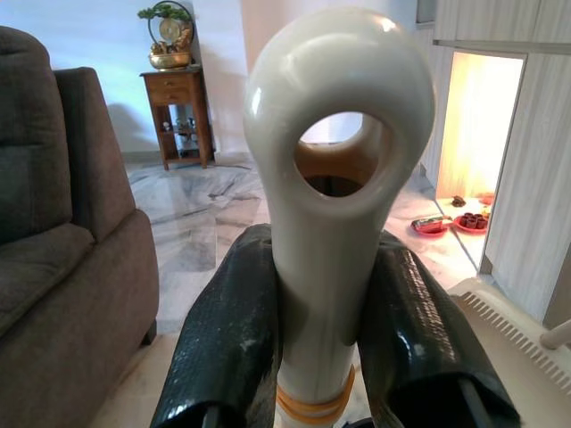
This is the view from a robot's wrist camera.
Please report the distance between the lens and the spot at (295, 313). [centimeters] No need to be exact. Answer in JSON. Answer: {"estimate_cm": 7}
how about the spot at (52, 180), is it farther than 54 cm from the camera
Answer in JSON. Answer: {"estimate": true}
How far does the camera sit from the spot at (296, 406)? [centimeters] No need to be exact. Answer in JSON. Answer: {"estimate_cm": 10}
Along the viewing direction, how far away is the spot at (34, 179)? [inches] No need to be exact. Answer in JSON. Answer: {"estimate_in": 31}
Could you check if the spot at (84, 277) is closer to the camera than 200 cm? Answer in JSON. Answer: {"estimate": true}
